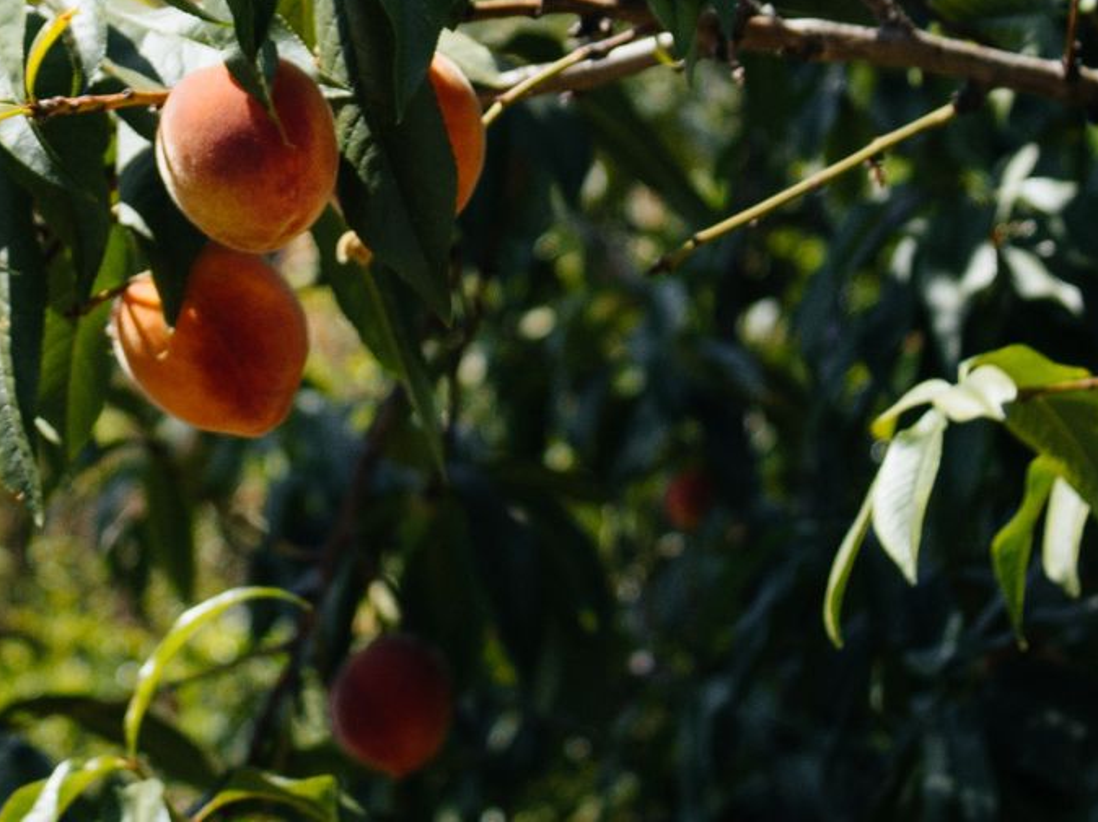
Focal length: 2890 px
- Is point <269, 111> located more distant from the camera compared to point <996, 316>?
A) Yes
B) No
- B
- I'd like to know the distance between the ripe peach at <217, 345> and point <269, 111>.
A) 47 millimetres
B) 145 millimetres
C) 83 millimetres
- B
- Can you tell how far the ripe peach at <217, 345> is from the camera?
A) 1685 millimetres
B) 991 millimetres
- B
- How far away does point <62, 147> sit from the point where this was shot?
A) 901 millimetres
B) 1377 millimetres
- A
- How far off is point <209, 380> from whoever took this picture?
A) 997 millimetres
B) 1501 millimetres
- A
